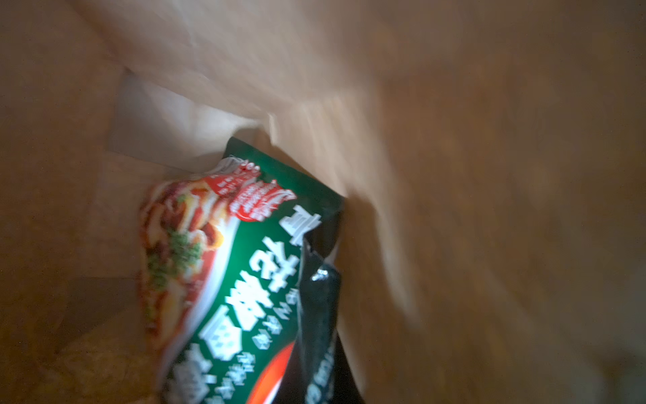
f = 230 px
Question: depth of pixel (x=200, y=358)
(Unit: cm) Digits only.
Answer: 10.7

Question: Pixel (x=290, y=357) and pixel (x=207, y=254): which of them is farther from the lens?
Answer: pixel (x=207, y=254)

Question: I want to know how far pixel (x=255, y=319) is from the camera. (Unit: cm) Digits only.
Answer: 10.6

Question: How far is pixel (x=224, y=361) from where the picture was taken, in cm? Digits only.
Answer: 10.4

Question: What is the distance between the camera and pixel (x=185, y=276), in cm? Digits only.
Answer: 11.7

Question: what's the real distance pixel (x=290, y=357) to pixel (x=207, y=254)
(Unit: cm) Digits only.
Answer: 7.0

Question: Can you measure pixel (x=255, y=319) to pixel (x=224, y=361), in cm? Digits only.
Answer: 2.2

